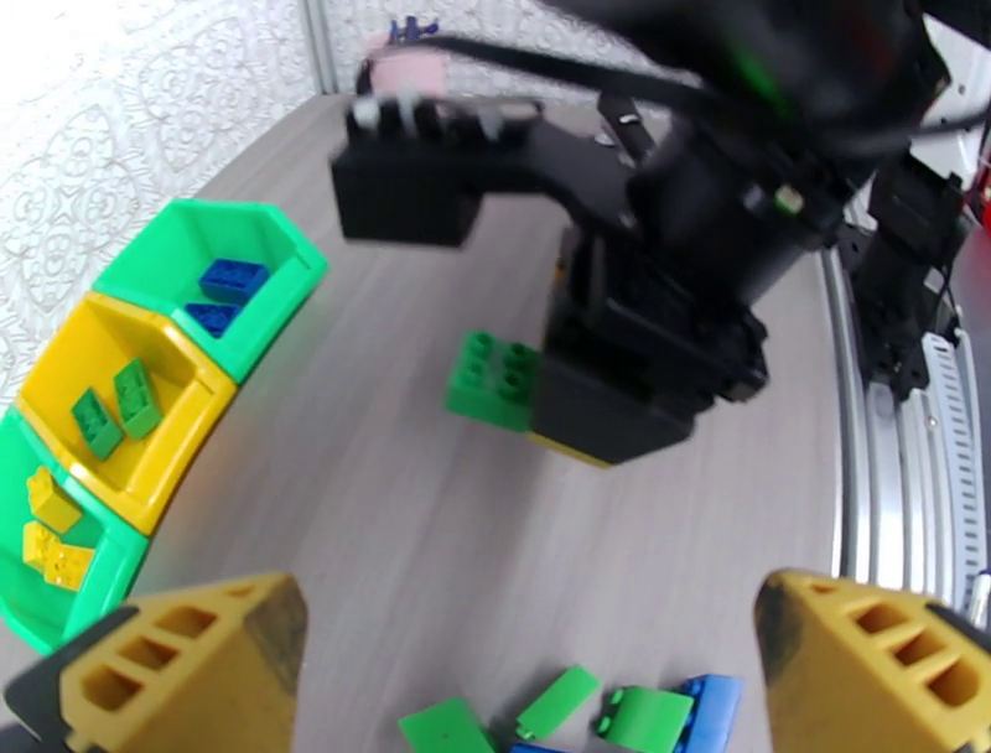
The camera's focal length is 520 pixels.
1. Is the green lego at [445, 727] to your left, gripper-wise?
yes
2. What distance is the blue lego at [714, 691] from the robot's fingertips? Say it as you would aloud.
sixteen centimetres
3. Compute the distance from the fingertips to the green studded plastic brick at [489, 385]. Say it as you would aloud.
thirteen centimetres
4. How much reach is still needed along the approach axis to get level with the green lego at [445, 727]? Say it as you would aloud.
three centimetres
